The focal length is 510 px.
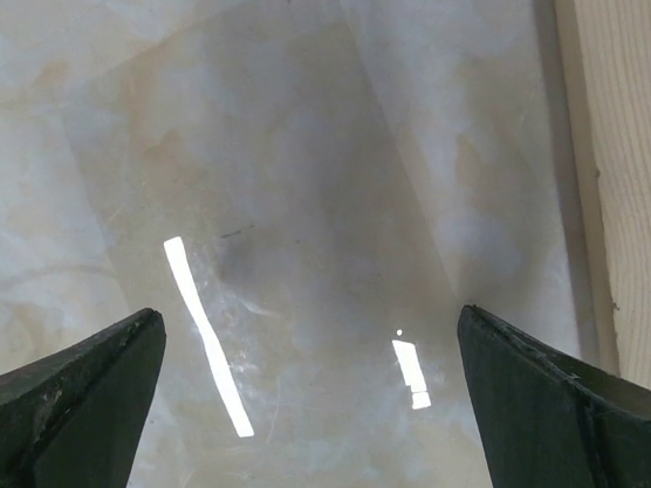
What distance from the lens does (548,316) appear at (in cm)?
14.6

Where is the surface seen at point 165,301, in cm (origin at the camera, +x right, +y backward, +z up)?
(-5.5, -17.5, -2.0)

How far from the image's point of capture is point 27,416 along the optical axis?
0.08 meters

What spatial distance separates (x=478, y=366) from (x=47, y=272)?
152 millimetres

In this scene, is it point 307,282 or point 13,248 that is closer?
point 307,282

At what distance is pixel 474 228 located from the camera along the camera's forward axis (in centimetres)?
14.4

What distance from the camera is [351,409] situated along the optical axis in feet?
0.56

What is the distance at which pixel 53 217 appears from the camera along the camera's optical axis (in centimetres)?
17.6

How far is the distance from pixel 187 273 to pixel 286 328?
3.8 cm

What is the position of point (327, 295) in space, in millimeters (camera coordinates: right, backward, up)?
(1, -160, -16)

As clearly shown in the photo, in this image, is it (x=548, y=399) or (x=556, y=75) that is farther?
(x=556, y=75)

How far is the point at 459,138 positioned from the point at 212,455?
0.474 ft

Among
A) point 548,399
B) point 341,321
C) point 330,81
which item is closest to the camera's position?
point 548,399

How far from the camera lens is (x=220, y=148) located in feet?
0.51

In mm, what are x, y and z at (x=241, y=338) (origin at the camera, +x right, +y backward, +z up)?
(-29, -172, -32)

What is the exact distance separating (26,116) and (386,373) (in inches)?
5.76

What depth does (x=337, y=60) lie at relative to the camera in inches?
5.49

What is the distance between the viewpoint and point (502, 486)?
0.12 meters

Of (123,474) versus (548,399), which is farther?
(123,474)

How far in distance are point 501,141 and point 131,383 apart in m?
0.11

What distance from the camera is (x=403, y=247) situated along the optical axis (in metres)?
0.15

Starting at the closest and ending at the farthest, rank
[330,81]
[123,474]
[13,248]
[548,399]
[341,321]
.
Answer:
[548,399] → [123,474] → [330,81] → [341,321] → [13,248]

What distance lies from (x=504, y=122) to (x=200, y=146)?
0.290 ft
